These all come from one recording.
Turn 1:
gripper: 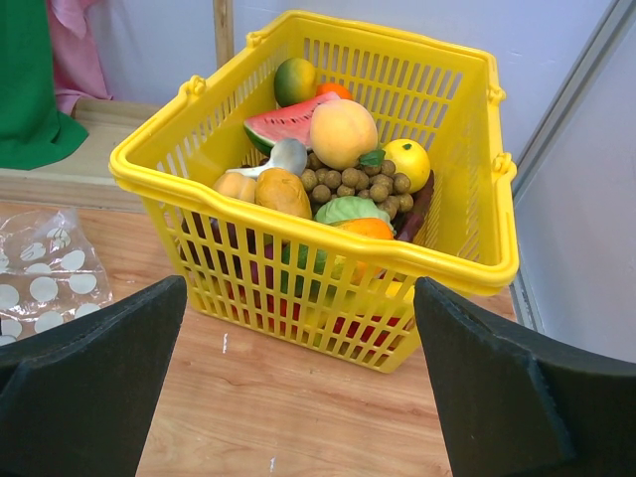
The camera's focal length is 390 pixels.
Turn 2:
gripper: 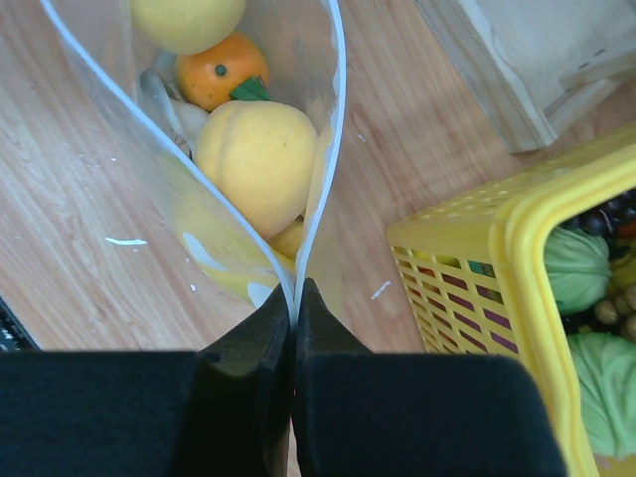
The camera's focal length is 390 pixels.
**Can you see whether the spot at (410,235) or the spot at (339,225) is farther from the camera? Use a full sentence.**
Comparing the spot at (339,225) and the spot at (410,235), the more distant object is the spot at (339,225).

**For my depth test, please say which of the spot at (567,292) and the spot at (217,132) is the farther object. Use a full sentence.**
Measured from the camera, the farther of the spot at (567,292) and the spot at (217,132) is the spot at (567,292).

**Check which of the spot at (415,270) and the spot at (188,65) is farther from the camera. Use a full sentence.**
Looking at the spot at (415,270) and the spot at (188,65), the one further back is the spot at (415,270).

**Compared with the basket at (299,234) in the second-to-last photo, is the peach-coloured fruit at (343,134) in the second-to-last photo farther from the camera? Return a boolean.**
True

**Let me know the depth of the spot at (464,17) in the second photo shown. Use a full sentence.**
The camera is separated from the spot at (464,17) in the second photo shown by 34.9cm.

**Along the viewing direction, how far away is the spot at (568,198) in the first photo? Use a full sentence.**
The scene depth at the spot at (568,198) in the first photo is 57.4cm.

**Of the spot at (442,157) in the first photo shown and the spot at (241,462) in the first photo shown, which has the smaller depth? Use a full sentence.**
Between the spot at (442,157) in the first photo shown and the spot at (241,462) in the first photo shown, the one that comes first in depth is the spot at (241,462) in the first photo shown.

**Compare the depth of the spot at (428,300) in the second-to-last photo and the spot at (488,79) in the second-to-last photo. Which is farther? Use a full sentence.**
Looking at the spot at (428,300) in the second-to-last photo and the spot at (488,79) in the second-to-last photo, the one further back is the spot at (488,79) in the second-to-last photo.

